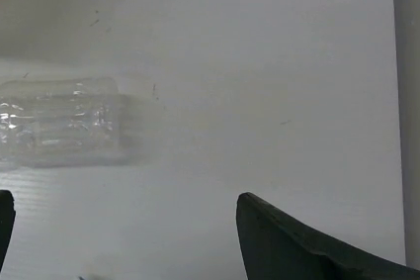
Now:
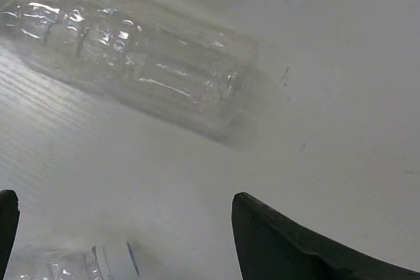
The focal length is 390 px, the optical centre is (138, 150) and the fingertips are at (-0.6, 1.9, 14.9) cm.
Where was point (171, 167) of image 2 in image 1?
[96, 202]
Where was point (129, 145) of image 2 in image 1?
[55, 199]
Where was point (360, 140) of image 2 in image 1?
[236, 116]
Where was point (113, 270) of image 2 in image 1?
out of view
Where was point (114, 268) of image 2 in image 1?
out of view
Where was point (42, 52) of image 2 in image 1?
out of view
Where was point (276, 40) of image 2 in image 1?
[131, 68]
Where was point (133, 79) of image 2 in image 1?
[37, 145]
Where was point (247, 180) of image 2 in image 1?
[163, 186]
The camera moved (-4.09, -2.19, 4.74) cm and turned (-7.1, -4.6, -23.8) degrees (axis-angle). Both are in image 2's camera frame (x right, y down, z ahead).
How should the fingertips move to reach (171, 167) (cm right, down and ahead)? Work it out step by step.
In image 1: (96, 202)
Lens distortion: small
Corrected for the turn = (96, 202) rotated by (7.1, 4.6, 23.8) degrees = (119, 140)
Shift in x = 119 − 171 = -52 px
Pixels from centre = 119 − 138 = -19 px
Depth = (focal length × move right − pixels from centre × move ahead) / shift = (390 × (-4.09) − (-19) × 4.74) / (-52) = (-1595.1 − (-90.06)) / (-52) = -1505.04 / (-52) = 28.9 cm
Right of the camera = (x − centre x) × depth / focal length = (171 − 138) × 28.9 / 390 = 2.4 cm
Down from the camera = (y − centre y) × depth / focal length = (167 − 150) × 28.9 / 390 = 1.3 cm
From the fingertips = (right, down, depth) − fingertips = (2.4, 1.3, 28.9) − (-0.6, 1.9, 14.9) = (3.0, -0.6, 14.0) cm
If I closed now, would that point be between the fingertips? no
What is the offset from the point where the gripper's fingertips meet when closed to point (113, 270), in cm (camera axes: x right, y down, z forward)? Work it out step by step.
In image 1: out of view, so can't triangulate
Estimated depth ≈ 24.1 cm
Right of the camera = (x − centre x) × depth / focal length = (113 − 138) × 24.1 / 390 = -1.5 cm
Down from the camera = (y − centre y) × depth / focal length = (270 − 150) × 24.1 / 390 = 7.4 cm
From the fingertips = (right, down, depth) − fingertips = (-1.5, 7.4, 24.1) − (-0.6, 1.9, 14.9) = (-0.9, 5.5, 9.2) cm
If I closed now, would that point be between the fingertips? no
